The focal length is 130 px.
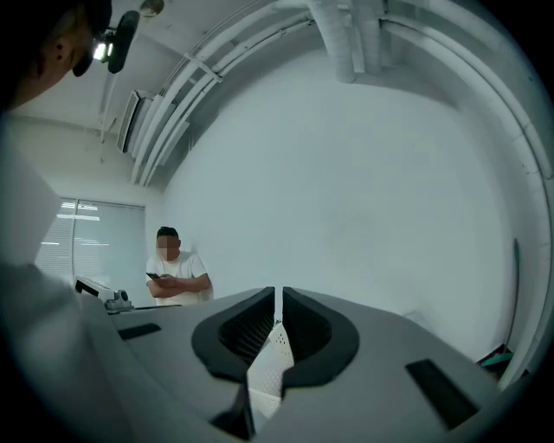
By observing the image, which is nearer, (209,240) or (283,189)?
(283,189)

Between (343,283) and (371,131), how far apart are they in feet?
2.191

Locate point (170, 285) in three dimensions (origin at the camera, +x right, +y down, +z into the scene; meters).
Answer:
(-0.770, 0.461, 0.720)

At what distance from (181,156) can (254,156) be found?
1.381 m

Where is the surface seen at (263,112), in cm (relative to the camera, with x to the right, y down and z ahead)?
(-9.9, -73.3, 73.3)

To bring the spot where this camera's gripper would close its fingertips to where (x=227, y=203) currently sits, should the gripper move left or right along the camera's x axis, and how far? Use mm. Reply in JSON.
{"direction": "left", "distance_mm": 333}

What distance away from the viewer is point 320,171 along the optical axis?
54.8 centimetres

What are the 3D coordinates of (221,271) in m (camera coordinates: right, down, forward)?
(-0.403, 0.358, 0.848)

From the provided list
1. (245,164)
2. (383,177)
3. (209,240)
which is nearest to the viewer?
(383,177)

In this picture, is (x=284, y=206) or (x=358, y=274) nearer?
(x=358, y=274)

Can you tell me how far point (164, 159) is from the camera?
132.3cm

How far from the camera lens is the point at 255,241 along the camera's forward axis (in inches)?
27.64

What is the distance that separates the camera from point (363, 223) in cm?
45.6

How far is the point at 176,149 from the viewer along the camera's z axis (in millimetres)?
1519

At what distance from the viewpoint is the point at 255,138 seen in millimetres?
745

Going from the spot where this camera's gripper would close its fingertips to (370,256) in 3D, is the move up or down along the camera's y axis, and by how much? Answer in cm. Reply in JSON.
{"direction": "down", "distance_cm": 8.6}

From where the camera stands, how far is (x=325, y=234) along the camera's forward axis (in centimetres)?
52.4

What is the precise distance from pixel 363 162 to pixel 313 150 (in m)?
0.230

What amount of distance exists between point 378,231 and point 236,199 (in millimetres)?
758

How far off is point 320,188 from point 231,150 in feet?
2.312

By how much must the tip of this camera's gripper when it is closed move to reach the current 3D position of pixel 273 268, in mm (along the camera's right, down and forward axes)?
(-15, 189, 529)

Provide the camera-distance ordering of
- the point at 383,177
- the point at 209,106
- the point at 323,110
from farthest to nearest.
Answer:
1. the point at 209,106
2. the point at 323,110
3. the point at 383,177

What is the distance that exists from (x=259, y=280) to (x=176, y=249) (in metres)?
0.773

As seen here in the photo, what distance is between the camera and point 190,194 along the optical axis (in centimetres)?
112.2

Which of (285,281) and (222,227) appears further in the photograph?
(222,227)

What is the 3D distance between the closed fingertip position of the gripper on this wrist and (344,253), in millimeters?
470

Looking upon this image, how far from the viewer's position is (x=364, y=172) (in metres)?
0.457
